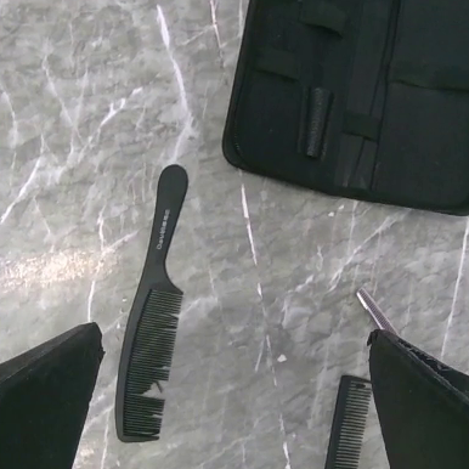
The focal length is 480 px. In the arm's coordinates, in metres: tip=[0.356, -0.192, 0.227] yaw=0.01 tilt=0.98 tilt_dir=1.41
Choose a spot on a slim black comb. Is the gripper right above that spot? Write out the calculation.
Slim black comb: at (152, 323)
Spot straight below the gripper: (176, 325)
Offset right in the picture ≈ -0.017 m
Offset up in the picture ≈ 0.001 m
Picture right, in the arm's axes = (cos(yaw), sin(yaw)) = (cos(0.01), sin(0.01)) = (1.000, 0.010)
Picture up, in the arm's axes = (-sin(yaw), cos(yaw)) = (-0.010, 1.000)
Move = offset right * picture right + offset up * picture up = -0.017 * (1.000, 0.010) + 0.001 * (-0.010, 1.000) = (-0.017, 0.001) m
Target = tip + move = (0.356, -0.192) + (-0.017, 0.001) = (0.339, -0.191) m
Length of the move = sqrt((-0.017)^2 + 0.001^2) = 0.017 m
Lined up (within 0.02 m)? 0.017 < 0.02, so yes
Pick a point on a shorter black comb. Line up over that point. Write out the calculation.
Shorter black comb: at (352, 402)
Spot straight below the gripper: (176, 325)
Offset right in the picture ≈ 0.143 m
Offset up in the picture ≈ -0.061 m
Picture right, in the arm's axes = (cos(yaw), sin(yaw)) = (cos(0.01), sin(0.01)) = (1.000, 0.010)
Picture up, in the arm's axes = (-sin(yaw), cos(yaw)) = (-0.010, 1.000)
Move = offset right * picture right + offset up * picture up = 0.143 * (1.000, 0.010) + (-0.061) * (-0.010, 1.000) = (0.144, -0.060) m
Target = tip + move = (0.356, -0.192) + (0.144, -0.060) = (0.500, -0.252) m
Length of the move = sqrt(0.144^2 + (-0.060)^2) = 0.156 m
Lined up already (within 0.02 m)? 0.156 >= 0.02, so no
